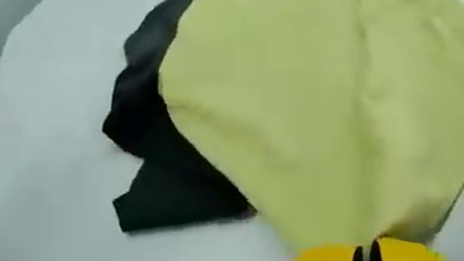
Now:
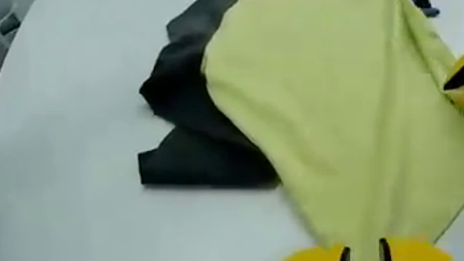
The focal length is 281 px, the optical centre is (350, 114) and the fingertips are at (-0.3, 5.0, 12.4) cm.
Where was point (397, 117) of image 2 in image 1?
[377, 98]
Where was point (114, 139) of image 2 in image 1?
[88, 189]
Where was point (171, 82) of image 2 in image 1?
[133, 112]
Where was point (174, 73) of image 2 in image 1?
[134, 102]
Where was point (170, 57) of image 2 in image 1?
[128, 84]
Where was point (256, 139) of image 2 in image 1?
[221, 162]
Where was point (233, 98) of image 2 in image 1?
[195, 117]
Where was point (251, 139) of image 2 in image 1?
[215, 163]
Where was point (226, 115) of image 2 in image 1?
[188, 140]
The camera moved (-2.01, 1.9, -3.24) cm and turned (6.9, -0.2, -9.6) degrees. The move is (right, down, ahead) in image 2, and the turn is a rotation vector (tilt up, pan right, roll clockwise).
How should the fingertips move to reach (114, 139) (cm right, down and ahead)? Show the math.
In image 1: (88, 189)
Lens distortion: too large to triangulate
Depth by eye ≈ 18.4 cm
Right of the camera ≈ -21.1 cm
Down from the camera ≈ 2.2 cm
From the fingertips = (right, down, depth) − fingertips = (-21.1, 2.2, 18.4) − (-0.3, 5.0, 12.4) = (-20.8, -2.8, 6.0) cm
Between the fingers? no
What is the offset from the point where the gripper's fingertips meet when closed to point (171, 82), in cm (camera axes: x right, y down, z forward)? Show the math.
In image 1: (133, 112)
Lens distortion: too large to triangulate
Depth by eye ≈ 21.6 cm
Right of the camera ≈ -16.3 cm
Down from the camera ≈ -2.9 cm
From the fingertips = (right, down, depth) − fingertips = (-16.3, -2.9, 21.6) − (-0.3, 5.0, 12.4) = (-16.0, -7.9, 9.2) cm
Between the fingers? no
